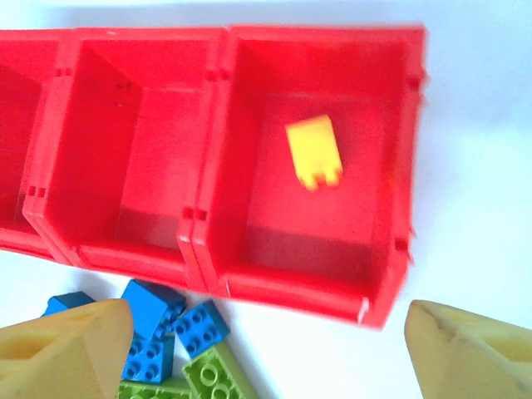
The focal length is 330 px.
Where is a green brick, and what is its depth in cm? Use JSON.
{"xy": [214, 376], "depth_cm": 24.5}
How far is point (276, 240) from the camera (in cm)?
26.1
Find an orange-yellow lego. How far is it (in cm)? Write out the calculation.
Pixel: (311, 136)
Opposite edges: (293, 158), (337, 148)
Apparent size = √((337 − 293)² + (158 − 148)²) = 45 px
Physical size ≈ 3.1 cm
Depth = focal length × physical size / apparent size = 330 × 3.1 / 45 = 22.7 cm
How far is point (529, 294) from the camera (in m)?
0.22
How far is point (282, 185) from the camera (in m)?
0.27
